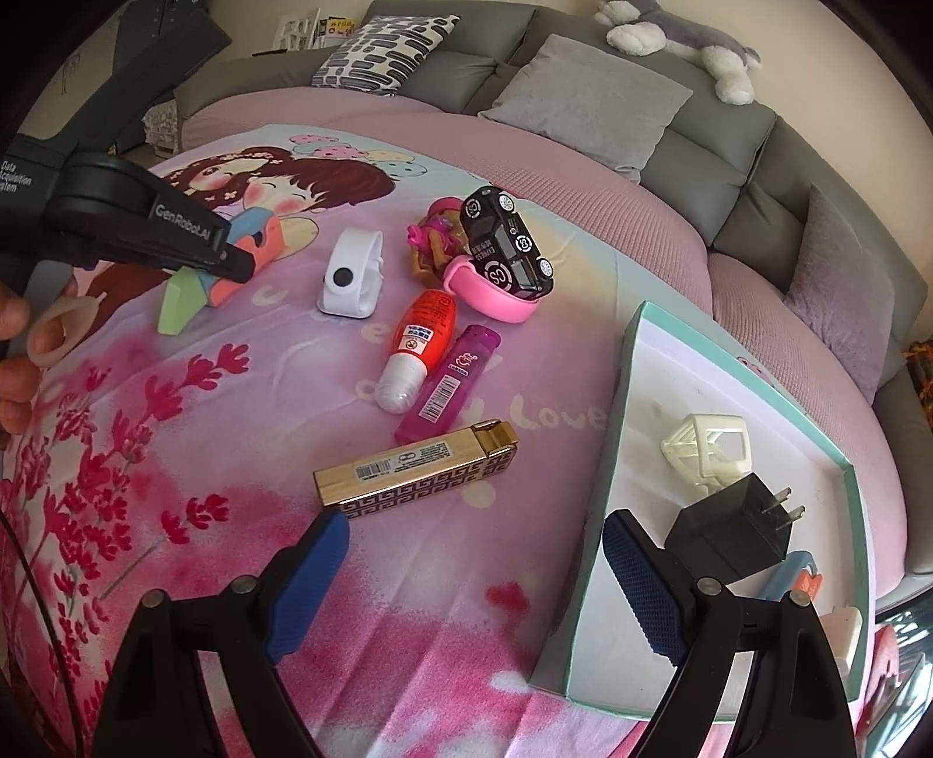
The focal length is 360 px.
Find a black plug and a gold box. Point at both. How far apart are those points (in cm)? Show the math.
Black plug: at (730, 535), depth ~ 11.4 cm
Gold box: at (377, 483), depth ~ 12.0 cm
Difference across the image ~ 14.2 cm
Depth difference = 12.0 - 11.4 = 0.6 cm
Distance = sqrt(difference across the image**2 + depth difference**2) = sqrt(14.2**2 + 0.6**2) = 14.2 cm
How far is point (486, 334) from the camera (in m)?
0.189
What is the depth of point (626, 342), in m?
0.210
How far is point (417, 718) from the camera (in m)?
0.088
